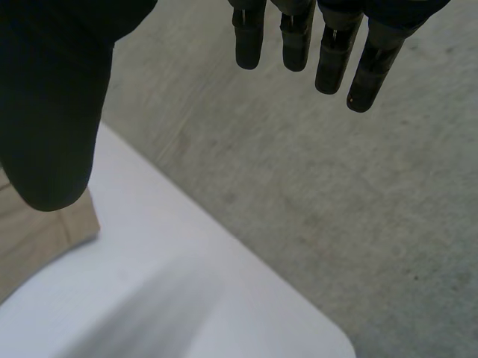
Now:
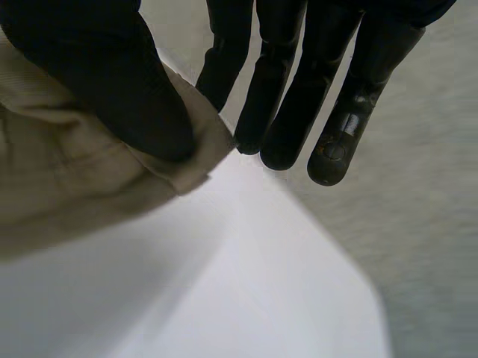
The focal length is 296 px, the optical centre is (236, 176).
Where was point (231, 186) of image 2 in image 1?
[210, 266]
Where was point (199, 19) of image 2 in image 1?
[174, 132]
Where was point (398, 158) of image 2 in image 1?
[343, 223]
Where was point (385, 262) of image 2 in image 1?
[352, 313]
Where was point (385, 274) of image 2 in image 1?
[355, 324]
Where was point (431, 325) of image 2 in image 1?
out of view
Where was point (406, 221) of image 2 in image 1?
[361, 274]
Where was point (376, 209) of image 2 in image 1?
[335, 267]
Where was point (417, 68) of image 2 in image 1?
[341, 156]
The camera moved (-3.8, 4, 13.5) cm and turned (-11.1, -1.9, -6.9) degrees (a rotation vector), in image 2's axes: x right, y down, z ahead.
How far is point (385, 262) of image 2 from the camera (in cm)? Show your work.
Match in image 1: (352, 313)
Lens distortion: small
With the camera's turn undone = (352, 313) rotated by (11.1, 1.9, 6.9) degrees = (342, 262)
Shift in x = 342 − 385 = -43 px
Pixels from centre = 342 − 236 = 106 px
Depth = (focal length × move right − pixels from centre × move ahead) ÷ shift = (296 × (-3.8) − 106 × 13.5) ÷ (-43) = (-1124.8 − 1431) ÷ (-43) = -2555.8 ÷ (-43) = 59.4 cm
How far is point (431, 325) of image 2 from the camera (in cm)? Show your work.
Match in image 1: out of view, so can't triangulate
Depth by eye ≈ 59.4 cm
